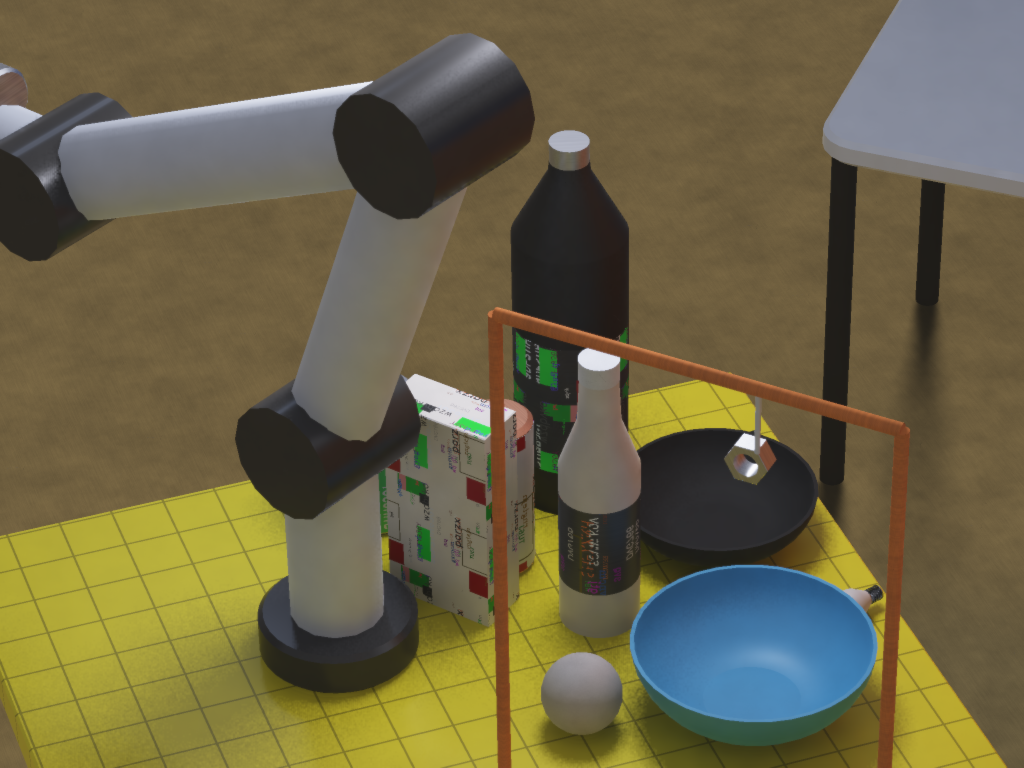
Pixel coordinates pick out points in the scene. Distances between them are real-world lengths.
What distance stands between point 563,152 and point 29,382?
1891 mm

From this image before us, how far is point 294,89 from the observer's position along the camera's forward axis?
5189mm

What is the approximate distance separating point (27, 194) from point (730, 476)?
1.995 feet

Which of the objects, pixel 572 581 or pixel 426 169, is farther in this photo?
pixel 572 581

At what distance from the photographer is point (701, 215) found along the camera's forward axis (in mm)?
4932

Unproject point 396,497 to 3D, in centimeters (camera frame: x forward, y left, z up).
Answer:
(291.2, 8.5, -8.3)

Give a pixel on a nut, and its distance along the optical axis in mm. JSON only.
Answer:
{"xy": [745, 467], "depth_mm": 2442}

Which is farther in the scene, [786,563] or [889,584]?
[786,563]

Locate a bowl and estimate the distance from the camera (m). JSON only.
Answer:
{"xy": [717, 504], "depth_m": 3.039}

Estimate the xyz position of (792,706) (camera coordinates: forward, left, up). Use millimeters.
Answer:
(2844, -201, -231)

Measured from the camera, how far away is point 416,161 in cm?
251.9

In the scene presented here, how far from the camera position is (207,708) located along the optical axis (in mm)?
2858

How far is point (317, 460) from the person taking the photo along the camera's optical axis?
2.741 m

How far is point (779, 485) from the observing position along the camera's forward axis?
119.49 inches

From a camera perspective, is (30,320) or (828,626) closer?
(828,626)

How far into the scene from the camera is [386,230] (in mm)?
2598

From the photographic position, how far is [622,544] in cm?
287.1

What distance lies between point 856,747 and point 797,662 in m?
0.094

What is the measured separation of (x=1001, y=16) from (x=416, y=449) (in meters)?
1.720
